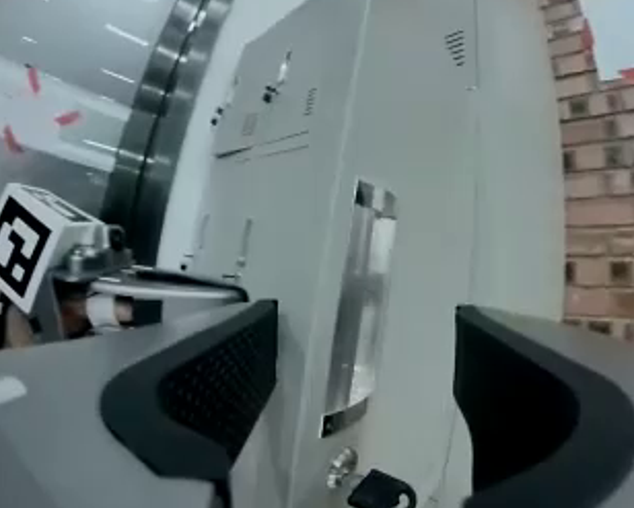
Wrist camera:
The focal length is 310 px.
<question>Which is closest to the camera between the surface at (558, 25) and the surface at (219, 73)?</question>
<answer>surface at (558, 25)</answer>
<question>what is the distance from camera to the surface at (278, 7) minus the distance to the surface at (616, 31)
Give it in millimeters. Digits only.</question>
<answer>658</answer>
<question>The surface at (600, 221) is how far from the camera? Give it in millimeters. Digits only.</question>
<answer>479</answer>
<question>What's the distance to the surface at (151, 132) from the camera position? Give it in millimeters. Digits only.</question>
<answer>1055</answer>
<question>From the camera, how far is the surface at (254, 140)? Give it in millimeters. Digits only.</question>
<answer>753</answer>
<question>Tell me how far it is between the surface at (278, 7) and the surface at (151, 132). Give it in millimeters. Digits only.</question>
<answer>736</answer>
